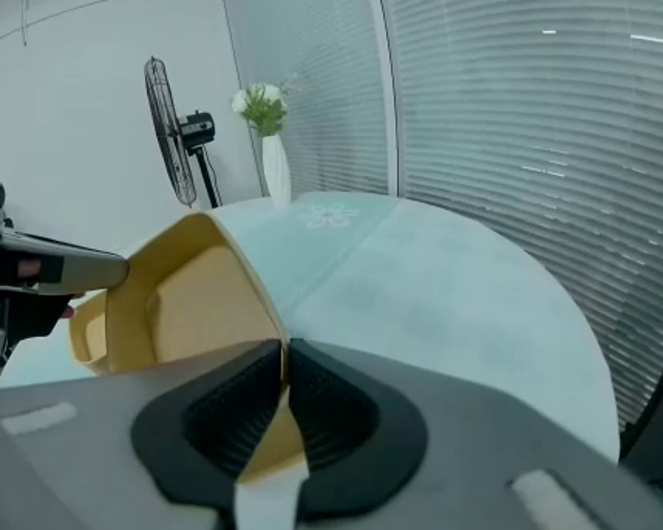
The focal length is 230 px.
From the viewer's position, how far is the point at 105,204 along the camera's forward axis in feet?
3.581

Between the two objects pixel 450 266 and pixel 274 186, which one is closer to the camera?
pixel 450 266

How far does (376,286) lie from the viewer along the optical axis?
369mm

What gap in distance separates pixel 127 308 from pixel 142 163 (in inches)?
62.29

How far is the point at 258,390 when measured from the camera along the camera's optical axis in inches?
3.59

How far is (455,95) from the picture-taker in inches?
17.34

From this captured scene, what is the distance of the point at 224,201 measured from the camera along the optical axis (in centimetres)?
148.1

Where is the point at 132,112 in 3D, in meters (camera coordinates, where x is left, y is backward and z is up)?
(1.226, -0.926, 0.932)

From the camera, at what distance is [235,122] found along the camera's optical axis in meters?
1.262

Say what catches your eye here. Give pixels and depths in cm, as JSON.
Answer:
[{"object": "held container", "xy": [184, 294], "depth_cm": 16.5}]

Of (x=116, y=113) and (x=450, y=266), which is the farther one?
(x=116, y=113)

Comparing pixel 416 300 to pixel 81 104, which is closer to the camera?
pixel 416 300

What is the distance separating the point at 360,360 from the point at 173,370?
71mm

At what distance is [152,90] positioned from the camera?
1.869 feet

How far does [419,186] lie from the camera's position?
64.6cm

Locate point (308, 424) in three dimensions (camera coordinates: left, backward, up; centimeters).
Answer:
(0.8, -9.9, -7.3)

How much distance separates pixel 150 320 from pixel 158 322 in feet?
0.034

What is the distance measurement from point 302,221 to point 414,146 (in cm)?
37.7
